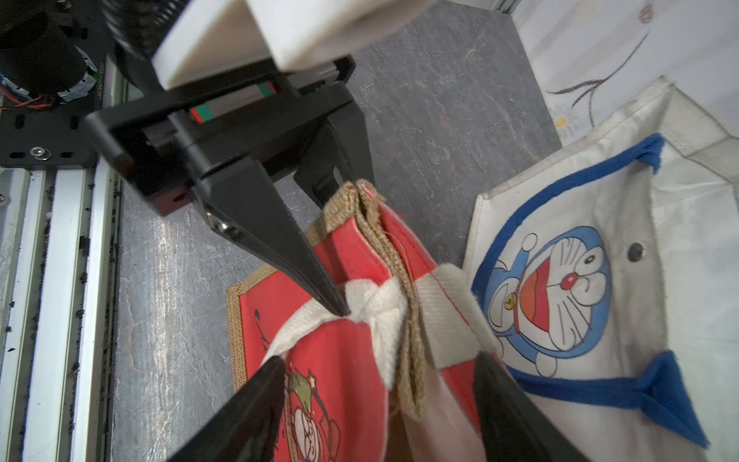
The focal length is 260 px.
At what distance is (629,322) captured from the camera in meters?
0.17

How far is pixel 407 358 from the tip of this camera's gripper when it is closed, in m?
0.02

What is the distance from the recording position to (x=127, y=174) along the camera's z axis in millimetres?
85

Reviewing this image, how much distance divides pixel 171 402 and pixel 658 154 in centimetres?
43.6

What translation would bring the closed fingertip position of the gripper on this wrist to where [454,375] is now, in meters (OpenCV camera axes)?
(0.032, 0.008, 0.013)

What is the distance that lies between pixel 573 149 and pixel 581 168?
0.082ft

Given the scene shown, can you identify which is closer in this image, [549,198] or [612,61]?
[549,198]

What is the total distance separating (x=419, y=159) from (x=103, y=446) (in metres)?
0.45

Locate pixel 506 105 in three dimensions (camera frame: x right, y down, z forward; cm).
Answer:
(26.0, -22.0, 51.8)

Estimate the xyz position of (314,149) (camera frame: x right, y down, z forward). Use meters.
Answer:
(-0.031, -0.036, 0.134)

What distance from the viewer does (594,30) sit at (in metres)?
0.48

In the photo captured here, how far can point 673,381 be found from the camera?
0.438 ft

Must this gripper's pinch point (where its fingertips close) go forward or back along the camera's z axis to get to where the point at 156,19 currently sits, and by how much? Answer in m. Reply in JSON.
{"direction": "back", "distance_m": 0.026}

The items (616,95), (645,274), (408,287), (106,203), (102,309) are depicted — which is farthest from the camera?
(616,95)

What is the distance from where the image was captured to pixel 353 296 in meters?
0.12

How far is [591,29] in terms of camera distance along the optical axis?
0.49 meters

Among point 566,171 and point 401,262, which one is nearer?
point 401,262

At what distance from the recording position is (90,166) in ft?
0.90

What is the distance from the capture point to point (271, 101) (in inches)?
4.09

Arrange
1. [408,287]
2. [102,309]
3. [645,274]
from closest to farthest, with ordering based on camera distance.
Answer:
[408,287]
[645,274]
[102,309]

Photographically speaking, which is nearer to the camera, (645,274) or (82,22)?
(645,274)

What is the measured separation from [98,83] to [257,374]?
1.322 feet

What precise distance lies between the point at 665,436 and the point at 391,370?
0.538 ft

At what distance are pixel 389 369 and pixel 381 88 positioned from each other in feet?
1.38

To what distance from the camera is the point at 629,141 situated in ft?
0.71

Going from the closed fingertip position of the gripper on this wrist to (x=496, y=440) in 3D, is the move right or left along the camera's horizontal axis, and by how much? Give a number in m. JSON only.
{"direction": "right", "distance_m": 0.036}

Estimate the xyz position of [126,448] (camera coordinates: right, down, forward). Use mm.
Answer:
(-217, 181, 226)
